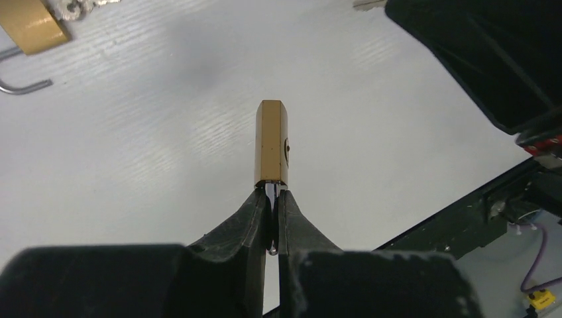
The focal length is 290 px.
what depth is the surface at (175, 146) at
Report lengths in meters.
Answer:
0.271 meters
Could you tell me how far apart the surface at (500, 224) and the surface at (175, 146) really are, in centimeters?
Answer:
55.2 centimeters
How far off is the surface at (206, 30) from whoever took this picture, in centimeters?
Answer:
24.1 centimeters
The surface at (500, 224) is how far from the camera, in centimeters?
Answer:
50.4 centimeters
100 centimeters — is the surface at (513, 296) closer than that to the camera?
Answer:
yes
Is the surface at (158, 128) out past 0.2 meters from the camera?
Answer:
yes
